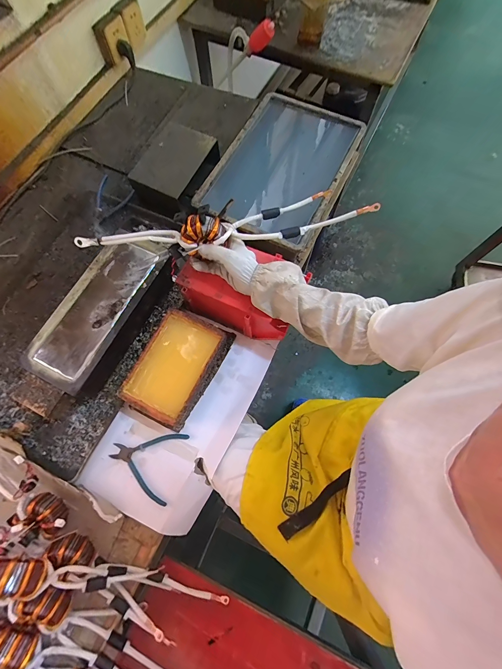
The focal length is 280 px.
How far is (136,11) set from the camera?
84.9 cm

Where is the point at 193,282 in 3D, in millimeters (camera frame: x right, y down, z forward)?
(-110, -100, 546)

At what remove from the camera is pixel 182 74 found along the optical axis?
1183mm

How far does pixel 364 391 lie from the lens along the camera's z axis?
1.346 metres

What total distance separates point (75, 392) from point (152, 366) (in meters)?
0.138

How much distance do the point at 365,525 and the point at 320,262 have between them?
147.2 centimetres

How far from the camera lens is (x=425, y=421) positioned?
0.266 meters

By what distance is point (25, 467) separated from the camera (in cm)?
53.2

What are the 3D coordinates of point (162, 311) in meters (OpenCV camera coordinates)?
(-0.202, -0.052, 0.641)

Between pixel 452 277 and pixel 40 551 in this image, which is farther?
pixel 452 277

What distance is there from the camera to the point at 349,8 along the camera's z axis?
1.045 meters

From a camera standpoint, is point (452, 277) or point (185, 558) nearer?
point (185, 558)

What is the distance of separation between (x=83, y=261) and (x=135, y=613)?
71.1 centimetres

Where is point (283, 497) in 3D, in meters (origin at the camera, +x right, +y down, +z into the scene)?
(0.055, 0.280, 0.484)

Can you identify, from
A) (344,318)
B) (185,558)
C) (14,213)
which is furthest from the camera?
(185,558)

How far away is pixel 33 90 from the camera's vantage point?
749 mm

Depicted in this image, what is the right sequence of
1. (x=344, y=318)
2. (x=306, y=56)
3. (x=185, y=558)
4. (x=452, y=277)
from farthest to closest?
1. (x=452, y=277)
2. (x=306, y=56)
3. (x=185, y=558)
4. (x=344, y=318)

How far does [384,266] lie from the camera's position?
1601mm

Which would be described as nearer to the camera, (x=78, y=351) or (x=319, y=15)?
(x=78, y=351)

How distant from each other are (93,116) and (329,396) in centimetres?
137.7

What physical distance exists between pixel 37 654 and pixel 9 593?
17.0cm

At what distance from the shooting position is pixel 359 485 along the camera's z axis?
31.7cm

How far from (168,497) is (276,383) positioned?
34.64 inches
